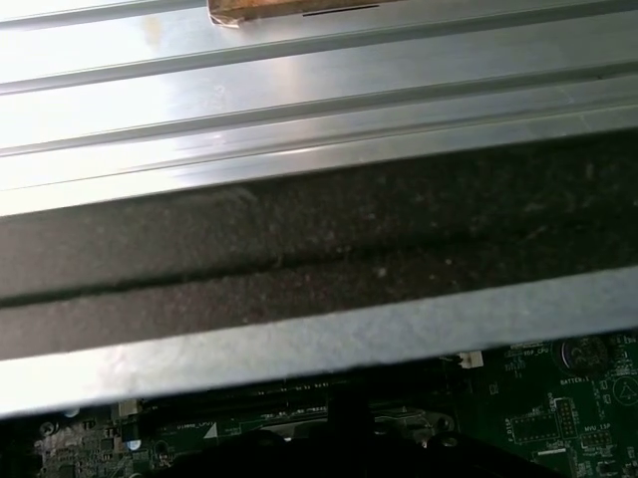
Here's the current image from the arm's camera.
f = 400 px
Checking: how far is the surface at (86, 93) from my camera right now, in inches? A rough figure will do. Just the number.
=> 9
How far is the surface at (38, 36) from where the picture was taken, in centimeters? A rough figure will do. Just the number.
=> 23
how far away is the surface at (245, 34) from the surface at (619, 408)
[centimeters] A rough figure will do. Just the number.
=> 27
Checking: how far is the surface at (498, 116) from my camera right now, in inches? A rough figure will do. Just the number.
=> 9
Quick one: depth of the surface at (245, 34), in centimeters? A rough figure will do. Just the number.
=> 23
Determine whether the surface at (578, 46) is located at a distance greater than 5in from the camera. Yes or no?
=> yes
